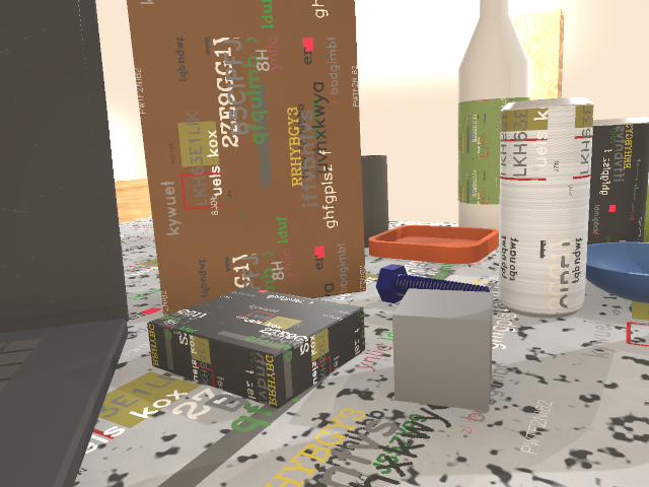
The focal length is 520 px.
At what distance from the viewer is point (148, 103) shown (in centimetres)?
33.6

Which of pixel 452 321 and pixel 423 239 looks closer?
pixel 452 321

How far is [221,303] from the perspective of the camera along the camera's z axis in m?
0.305

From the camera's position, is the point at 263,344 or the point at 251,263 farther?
the point at 251,263

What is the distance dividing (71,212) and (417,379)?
23.5 cm

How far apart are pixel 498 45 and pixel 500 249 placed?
0.948ft

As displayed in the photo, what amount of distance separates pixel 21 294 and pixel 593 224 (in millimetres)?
448

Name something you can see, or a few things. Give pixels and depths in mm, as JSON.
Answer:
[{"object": "box", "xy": [258, 343], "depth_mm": 241}, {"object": "block", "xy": [443, 348], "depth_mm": 222}, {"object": "tray", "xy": [435, 237], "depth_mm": 583}]

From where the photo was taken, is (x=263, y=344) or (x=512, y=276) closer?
(x=263, y=344)

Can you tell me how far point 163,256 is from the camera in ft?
1.165

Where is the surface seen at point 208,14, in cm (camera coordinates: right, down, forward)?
(-7.6, -14.9, 33.7)

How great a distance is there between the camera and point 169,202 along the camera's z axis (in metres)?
0.350

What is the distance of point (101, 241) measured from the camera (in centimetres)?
32.9

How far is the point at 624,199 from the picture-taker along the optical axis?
1.456ft

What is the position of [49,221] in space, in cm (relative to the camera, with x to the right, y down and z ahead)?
(-17.1, -1.4, 32.2)

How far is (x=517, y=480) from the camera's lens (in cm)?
17.7

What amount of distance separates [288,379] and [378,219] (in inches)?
13.78

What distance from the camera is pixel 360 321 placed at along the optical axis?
28.4 centimetres
